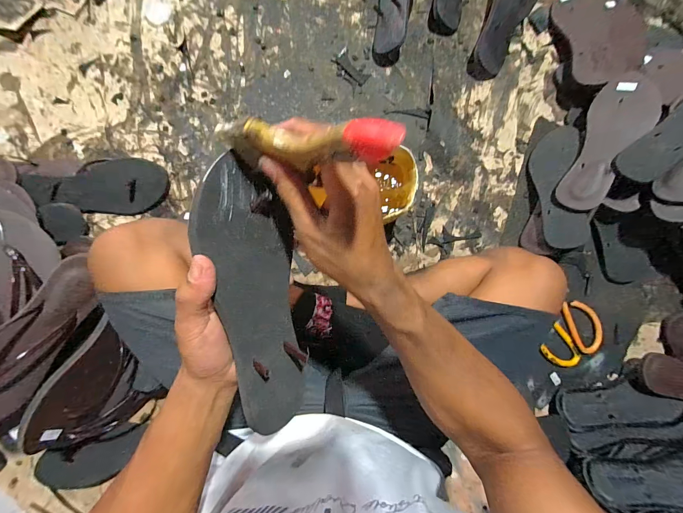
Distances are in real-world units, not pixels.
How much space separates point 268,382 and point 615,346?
0.635 m

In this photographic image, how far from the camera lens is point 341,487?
0.256 meters

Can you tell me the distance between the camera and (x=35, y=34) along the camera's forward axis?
0.570 m

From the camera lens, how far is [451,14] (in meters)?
0.601

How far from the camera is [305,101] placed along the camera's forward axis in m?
0.597

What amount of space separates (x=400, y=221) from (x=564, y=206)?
0.280m

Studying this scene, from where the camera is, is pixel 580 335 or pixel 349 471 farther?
pixel 580 335

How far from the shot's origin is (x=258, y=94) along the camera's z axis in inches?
23.42

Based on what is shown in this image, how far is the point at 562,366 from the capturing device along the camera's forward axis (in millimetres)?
565

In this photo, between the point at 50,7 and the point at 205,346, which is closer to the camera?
the point at 205,346

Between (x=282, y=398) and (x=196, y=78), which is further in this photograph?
(x=196, y=78)

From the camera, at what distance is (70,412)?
42.2 cm

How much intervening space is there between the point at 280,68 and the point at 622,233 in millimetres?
699

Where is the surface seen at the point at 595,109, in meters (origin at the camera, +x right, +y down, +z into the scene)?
(0.442, -0.256, 0.544)

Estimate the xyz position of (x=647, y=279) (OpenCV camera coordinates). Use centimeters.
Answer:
(55.2, 4.2, 56.4)

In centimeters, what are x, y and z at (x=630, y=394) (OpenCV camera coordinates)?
(50.7, 24.2, 54.7)

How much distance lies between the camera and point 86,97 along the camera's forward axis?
0.579 meters

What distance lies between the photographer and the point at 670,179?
1.758ft

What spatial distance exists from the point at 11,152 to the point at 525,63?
979mm

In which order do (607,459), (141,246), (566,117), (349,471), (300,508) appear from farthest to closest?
(566,117) → (607,459) → (141,246) → (349,471) → (300,508)

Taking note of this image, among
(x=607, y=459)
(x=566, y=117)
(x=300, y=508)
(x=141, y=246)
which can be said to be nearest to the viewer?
(x=300, y=508)

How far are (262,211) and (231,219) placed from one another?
3.1 cm

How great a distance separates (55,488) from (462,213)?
2.826 feet
